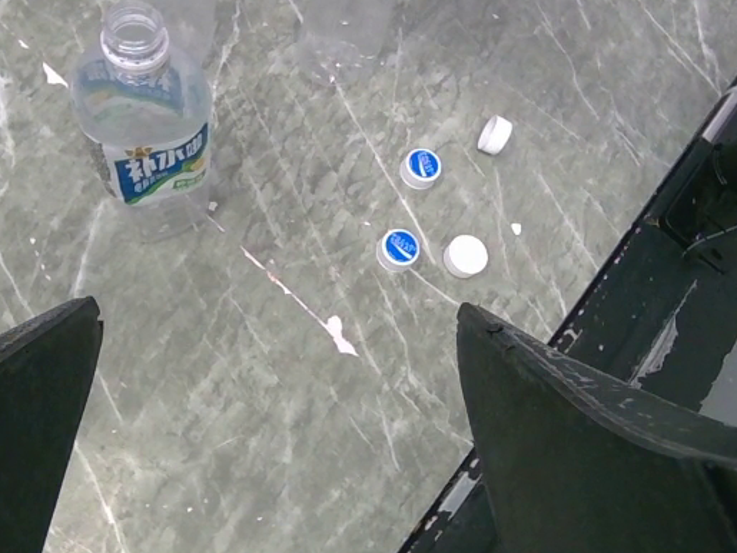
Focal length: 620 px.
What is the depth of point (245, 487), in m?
0.396
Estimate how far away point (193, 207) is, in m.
0.415
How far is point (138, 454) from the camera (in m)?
0.391
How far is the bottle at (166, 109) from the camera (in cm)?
31.7
